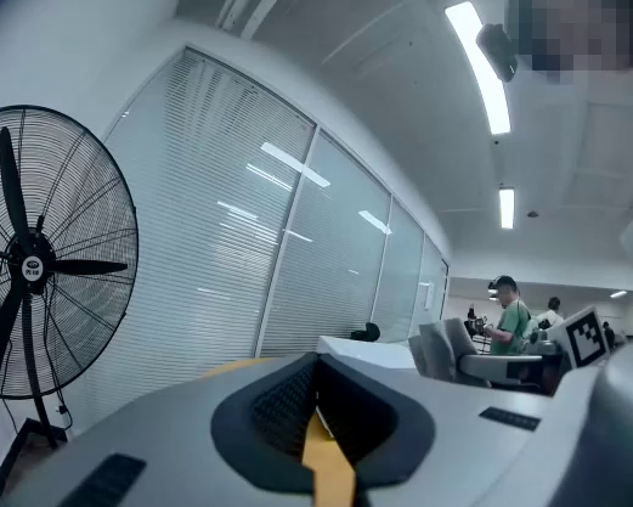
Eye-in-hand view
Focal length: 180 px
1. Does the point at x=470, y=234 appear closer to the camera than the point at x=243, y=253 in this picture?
no
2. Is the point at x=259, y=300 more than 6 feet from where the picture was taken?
no
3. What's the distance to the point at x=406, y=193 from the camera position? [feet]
Roughly 7 feet from the viewpoint.
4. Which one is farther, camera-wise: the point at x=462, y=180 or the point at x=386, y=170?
The point at x=462, y=180 is further away.
